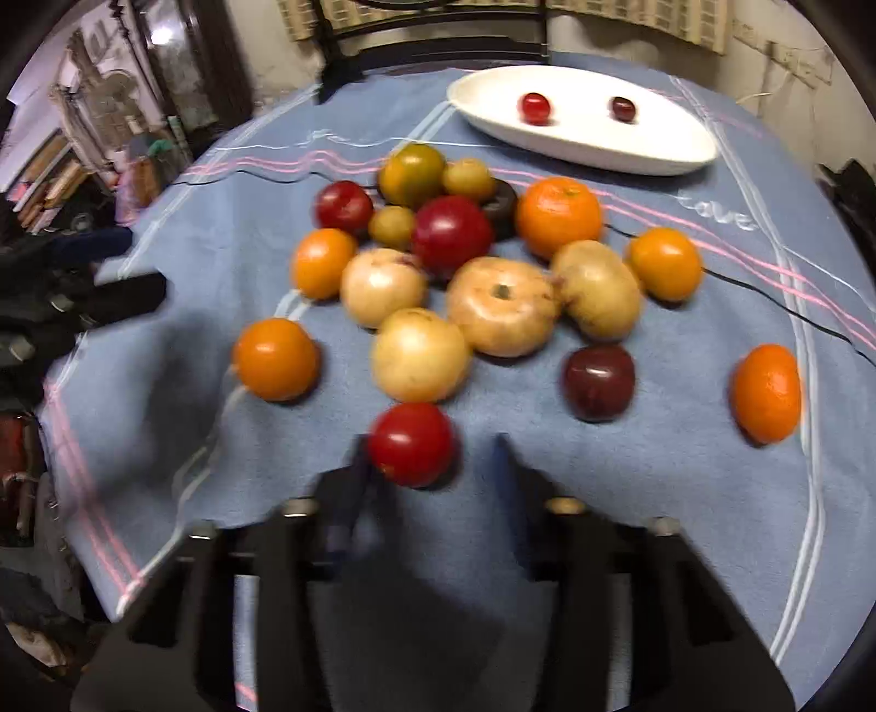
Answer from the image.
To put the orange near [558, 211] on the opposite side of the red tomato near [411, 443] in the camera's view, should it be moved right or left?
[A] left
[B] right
A
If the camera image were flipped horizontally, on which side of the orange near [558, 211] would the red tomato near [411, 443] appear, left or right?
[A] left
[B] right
B
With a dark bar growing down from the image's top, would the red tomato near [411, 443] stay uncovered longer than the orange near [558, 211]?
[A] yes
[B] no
A
